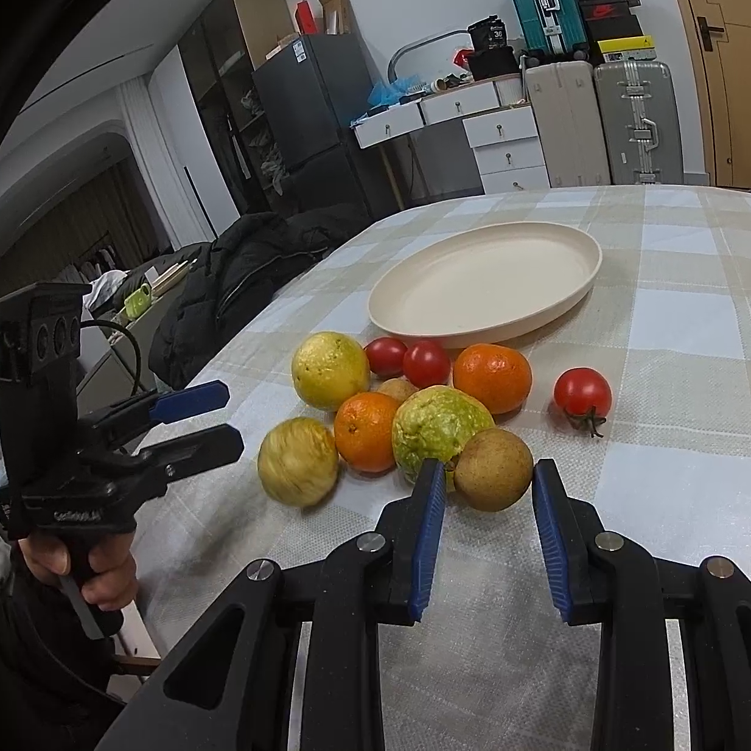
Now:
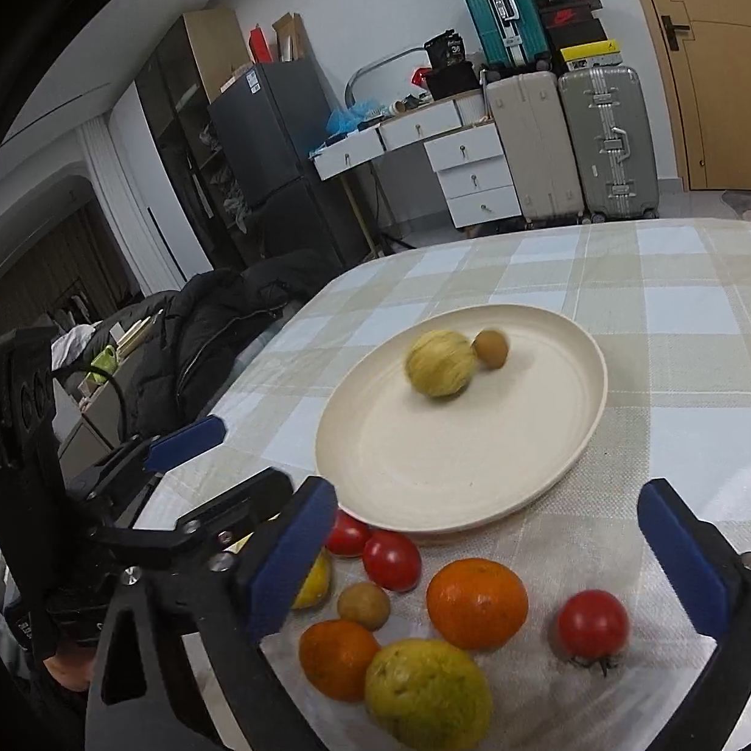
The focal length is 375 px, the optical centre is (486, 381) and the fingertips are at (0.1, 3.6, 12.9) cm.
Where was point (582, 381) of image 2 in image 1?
[582, 263]
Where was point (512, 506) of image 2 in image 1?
[521, 319]
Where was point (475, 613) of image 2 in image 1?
[490, 372]
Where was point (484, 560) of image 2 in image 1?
[499, 347]
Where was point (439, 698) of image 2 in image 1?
[453, 414]
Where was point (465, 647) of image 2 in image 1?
[480, 399]
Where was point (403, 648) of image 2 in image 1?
[425, 392]
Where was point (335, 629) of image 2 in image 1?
[369, 398]
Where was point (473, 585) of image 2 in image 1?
[489, 354]
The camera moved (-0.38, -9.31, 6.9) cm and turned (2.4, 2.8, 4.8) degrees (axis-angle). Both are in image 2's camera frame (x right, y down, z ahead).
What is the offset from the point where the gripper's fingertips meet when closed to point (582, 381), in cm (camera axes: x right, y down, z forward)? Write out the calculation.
Same point in image 1: (582, 263)
Lens distortion: too large to triangulate
Estimated depth ≈ 25.2 cm
Right of the camera = (x − centre x) × depth ÷ focal length = (582 − 486) × 25.2 ÷ 375 = 6.5 cm
Down from the camera = (y − centre y) × depth ÷ focal length = (381 − 381) × 25.2 ÷ 375 = 0.0 cm
From the fingertips = (right, down, depth) − fingertips = (6.5, 0.0, 25.2) − (0.1, 3.6, 12.9) = (6.4, -3.6, 12.3) cm
Between the fingers? no
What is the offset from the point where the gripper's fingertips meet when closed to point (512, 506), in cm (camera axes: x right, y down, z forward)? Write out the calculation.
Same point in image 1: (521, 319)
Lens distortion: small
With the camera's turn undone = (521, 319) rotated by (-2.4, -2.8, -4.8) degrees = (498, 333)
Parallax in y = 333 − 506 = -173 px
Pixels from centre = 333 − 381 = -48 px
Depth = (focal length × move down − pixels from centre × move ahead) ÷ parallax = (375 × (-9.31) − (-48) × 6.9) ÷ (-173) = (-3491.25 − (-331.2)) ÷ (-173) = -3160.05 ÷ (-173) = 18.3 cm
Right of the camera ≈ 1.3 cm
Down from the camera ≈ 6.3 cm
From the fingertips = (right, down, depth) − fingertips = (1.3, 6.3, 18.3) − (0.1, 3.6, 12.9) = (1.2, 2.7, 5.4) cm
Between the fingers? no
